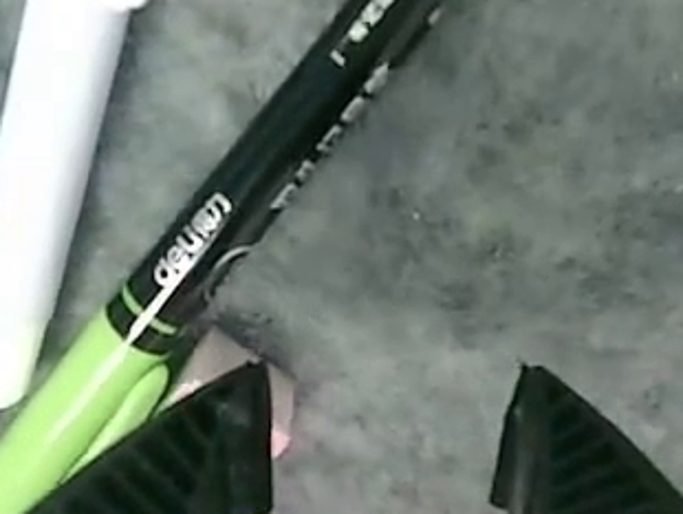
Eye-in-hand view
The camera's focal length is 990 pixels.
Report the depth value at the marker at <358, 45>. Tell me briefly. The distance from the camera to the marker at <358, 45> is 126 millimetres.
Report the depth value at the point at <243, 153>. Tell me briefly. The distance from the camera to the point at <243, 153> is 133 millimetres.
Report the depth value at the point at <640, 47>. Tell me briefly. The distance from the camera to the point at <640, 47> is 131 millimetres.
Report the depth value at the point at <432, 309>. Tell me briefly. The distance from the camera to the point at <432, 309> is 148 millimetres.
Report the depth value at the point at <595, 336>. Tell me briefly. The distance from the camera to the point at <595, 336> is 148 millimetres.
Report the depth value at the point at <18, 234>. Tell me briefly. The distance from the camera to the point at <18, 234> is 138 millimetres.
